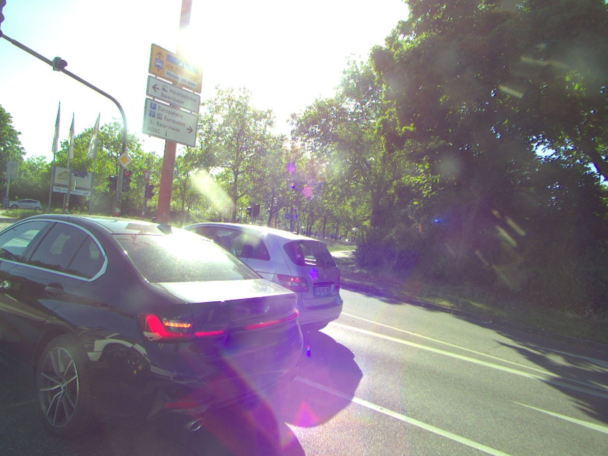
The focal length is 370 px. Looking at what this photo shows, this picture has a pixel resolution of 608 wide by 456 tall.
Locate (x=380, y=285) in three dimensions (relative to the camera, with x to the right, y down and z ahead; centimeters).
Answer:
(275, 199, 1351)

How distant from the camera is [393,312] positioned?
959cm

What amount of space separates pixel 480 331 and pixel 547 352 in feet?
4.93

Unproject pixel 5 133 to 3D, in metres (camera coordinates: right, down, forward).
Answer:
(-42.22, -12.76, 52.41)

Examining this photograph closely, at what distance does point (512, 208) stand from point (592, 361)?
9998mm

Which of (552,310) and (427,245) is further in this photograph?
(427,245)

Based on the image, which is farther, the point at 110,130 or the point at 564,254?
the point at 110,130

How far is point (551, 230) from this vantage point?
46.9 feet

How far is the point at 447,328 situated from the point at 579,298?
5.29m

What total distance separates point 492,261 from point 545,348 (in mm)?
6412

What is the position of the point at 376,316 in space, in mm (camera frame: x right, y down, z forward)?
(1662, 1971, 8640)

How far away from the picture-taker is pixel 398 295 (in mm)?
12202

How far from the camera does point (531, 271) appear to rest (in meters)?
12.3

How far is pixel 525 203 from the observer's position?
15738mm

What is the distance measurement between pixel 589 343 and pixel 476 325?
90.8 inches

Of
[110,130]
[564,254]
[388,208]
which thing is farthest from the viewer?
[110,130]

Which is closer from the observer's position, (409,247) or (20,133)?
(409,247)

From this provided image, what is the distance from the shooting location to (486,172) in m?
12.1

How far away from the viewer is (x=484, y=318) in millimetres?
10090

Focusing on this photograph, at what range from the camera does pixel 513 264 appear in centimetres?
1299

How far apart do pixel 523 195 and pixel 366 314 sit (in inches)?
415

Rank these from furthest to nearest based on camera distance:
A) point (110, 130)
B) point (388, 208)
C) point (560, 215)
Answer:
point (110, 130), point (388, 208), point (560, 215)

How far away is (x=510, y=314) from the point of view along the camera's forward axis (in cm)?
1055
